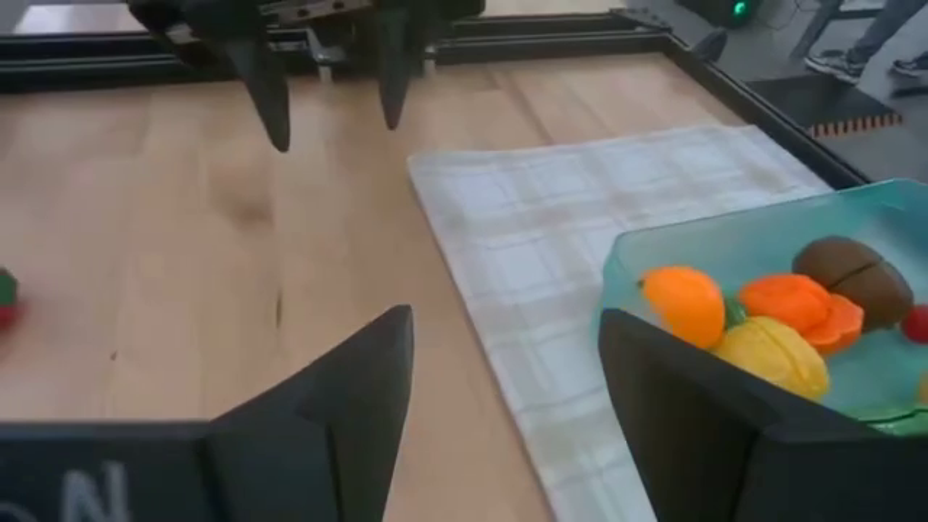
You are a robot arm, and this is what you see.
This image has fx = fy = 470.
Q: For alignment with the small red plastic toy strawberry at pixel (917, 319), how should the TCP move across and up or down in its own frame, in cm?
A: right by 28.3cm; down by 8.9cm
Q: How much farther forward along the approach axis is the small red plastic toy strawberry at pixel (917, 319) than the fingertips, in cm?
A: about 17.2cm
